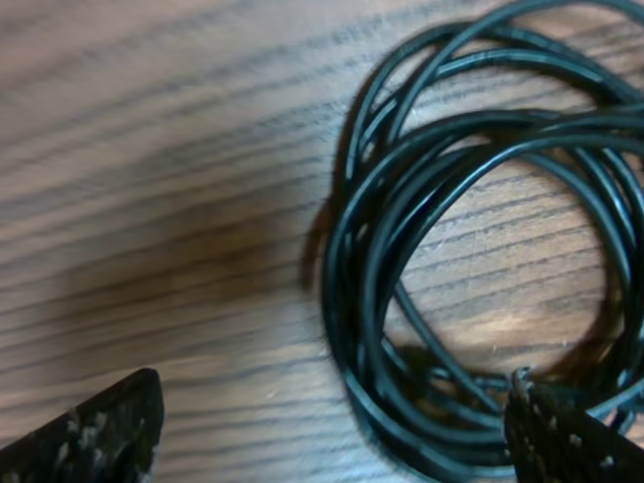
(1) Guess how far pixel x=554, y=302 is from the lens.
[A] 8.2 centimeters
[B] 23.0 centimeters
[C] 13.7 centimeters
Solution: C
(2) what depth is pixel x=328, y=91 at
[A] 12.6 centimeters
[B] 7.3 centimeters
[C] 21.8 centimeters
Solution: A
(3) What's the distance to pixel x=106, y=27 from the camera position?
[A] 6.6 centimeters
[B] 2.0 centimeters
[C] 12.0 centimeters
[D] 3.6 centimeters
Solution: C
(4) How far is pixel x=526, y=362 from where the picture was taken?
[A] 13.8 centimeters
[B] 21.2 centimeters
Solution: A
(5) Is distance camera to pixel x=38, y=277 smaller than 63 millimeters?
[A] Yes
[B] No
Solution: B
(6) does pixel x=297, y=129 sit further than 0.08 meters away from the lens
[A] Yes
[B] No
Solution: A
